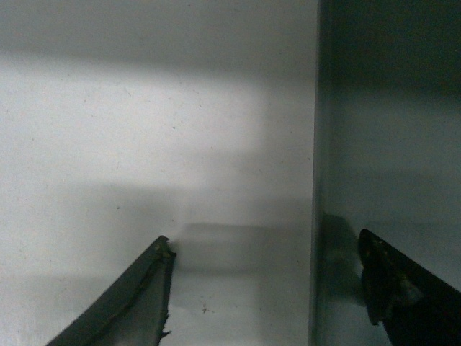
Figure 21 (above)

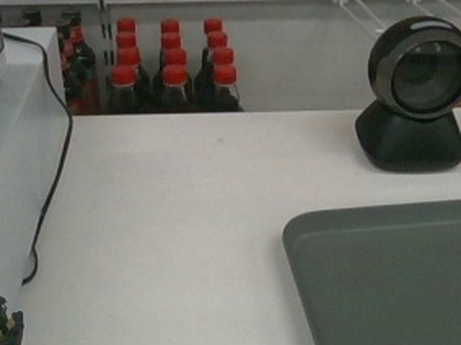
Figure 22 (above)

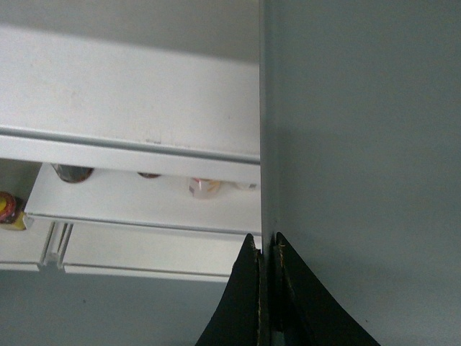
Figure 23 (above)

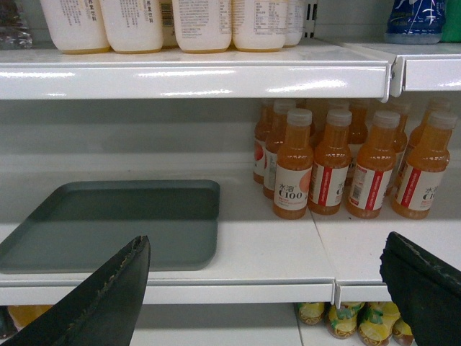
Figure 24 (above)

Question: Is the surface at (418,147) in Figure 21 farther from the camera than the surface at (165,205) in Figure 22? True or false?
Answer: false

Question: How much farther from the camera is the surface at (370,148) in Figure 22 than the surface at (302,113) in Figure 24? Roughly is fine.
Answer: 15 centimetres

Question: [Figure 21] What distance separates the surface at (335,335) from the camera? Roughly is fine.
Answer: 10 centimetres

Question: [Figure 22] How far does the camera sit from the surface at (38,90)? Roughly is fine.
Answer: 52 centimetres

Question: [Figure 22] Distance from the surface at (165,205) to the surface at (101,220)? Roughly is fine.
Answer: 5 centimetres

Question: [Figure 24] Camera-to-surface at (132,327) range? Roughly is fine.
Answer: 9 centimetres

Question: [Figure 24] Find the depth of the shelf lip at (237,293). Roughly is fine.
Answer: 41 centimetres

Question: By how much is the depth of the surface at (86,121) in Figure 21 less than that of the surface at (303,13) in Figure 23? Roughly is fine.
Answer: 4 centimetres

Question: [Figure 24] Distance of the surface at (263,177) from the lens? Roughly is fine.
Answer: 62 centimetres

